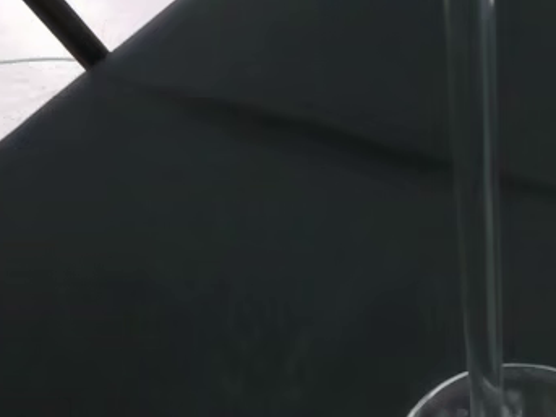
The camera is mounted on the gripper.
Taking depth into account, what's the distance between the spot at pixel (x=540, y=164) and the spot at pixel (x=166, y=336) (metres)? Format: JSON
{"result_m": 0.198}
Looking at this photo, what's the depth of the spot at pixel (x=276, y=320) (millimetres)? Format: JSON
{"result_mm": 433}
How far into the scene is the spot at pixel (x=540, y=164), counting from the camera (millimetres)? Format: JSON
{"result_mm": 480}
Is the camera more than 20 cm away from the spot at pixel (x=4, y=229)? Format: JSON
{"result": true}
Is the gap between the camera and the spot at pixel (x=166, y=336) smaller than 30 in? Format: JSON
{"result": true}
